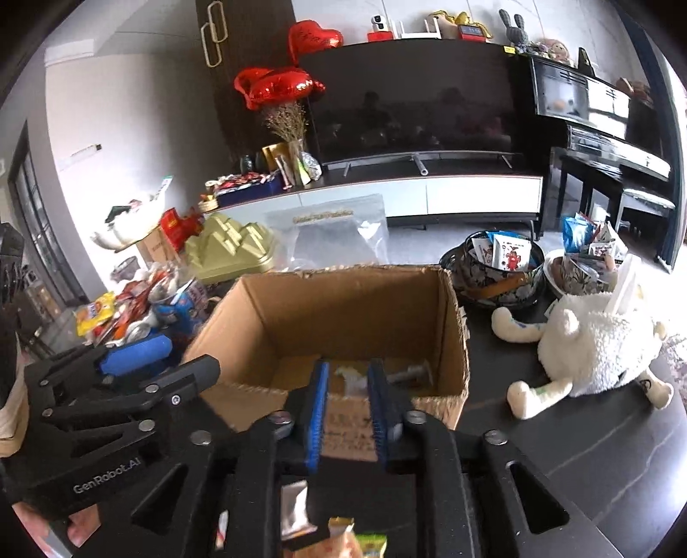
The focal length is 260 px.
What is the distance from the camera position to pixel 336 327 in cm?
32.4

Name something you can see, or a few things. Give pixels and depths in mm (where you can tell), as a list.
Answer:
- green snack (350, 378): 325 mm
- bar (408, 372): 307 mm
- packet bowl (498, 266): 361 mm
- plush sheep (601, 339)

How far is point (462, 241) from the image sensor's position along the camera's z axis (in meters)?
1.316

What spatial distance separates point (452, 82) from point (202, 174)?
9.269 feet

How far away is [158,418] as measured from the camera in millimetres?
83

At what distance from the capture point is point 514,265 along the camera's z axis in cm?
35.8

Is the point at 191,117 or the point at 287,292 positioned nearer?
the point at 287,292

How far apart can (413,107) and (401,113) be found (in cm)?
7.9

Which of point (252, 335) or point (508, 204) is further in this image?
point (508, 204)

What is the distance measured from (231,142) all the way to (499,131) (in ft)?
5.572

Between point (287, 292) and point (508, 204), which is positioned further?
point (508, 204)

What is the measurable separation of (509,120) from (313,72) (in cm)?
114.7

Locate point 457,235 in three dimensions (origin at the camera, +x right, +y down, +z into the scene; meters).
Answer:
(0.610, -0.333, 1.363)

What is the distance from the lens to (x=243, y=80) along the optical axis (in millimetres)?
1061

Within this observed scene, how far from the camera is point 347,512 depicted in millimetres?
204

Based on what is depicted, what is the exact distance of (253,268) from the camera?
436mm

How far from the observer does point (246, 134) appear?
139.8 centimetres

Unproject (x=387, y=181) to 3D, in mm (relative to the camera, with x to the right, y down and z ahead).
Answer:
(191, -546, 1177)
